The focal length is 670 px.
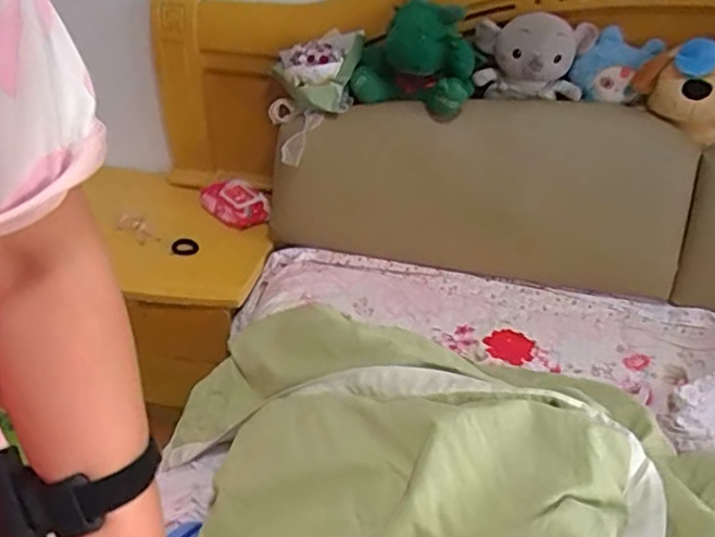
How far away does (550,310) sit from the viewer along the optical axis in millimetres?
1256

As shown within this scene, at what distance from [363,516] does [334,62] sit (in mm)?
844

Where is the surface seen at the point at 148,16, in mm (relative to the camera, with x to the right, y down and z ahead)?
(-435, -523, 1381)

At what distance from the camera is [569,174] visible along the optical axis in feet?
4.546

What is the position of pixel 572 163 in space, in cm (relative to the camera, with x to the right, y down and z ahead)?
(43.7, -21.4, 137.1)

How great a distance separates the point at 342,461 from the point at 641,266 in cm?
101.8

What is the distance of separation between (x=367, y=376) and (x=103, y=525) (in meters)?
0.465

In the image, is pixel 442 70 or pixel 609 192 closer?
pixel 442 70

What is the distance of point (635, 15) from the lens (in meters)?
1.198

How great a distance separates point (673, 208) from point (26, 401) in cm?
126.8

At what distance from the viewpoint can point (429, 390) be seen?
2.539 feet

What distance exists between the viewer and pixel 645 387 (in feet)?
3.535

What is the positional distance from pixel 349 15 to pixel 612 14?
47.6cm

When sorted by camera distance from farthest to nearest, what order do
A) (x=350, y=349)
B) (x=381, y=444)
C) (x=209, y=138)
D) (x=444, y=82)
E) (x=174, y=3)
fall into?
(x=209, y=138)
(x=174, y=3)
(x=444, y=82)
(x=350, y=349)
(x=381, y=444)

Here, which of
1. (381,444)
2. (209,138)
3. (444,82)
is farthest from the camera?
(209,138)

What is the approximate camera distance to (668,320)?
1221 mm

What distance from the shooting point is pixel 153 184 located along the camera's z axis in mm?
1537

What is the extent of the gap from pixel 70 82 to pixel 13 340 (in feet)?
0.472

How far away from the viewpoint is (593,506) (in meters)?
0.599

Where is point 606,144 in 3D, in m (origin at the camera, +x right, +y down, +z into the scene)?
(0.481, -0.240, 1.299)

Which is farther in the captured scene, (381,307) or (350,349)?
(381,307)

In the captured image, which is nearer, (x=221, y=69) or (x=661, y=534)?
(x=661, y=534)

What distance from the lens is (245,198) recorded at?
4.663ft
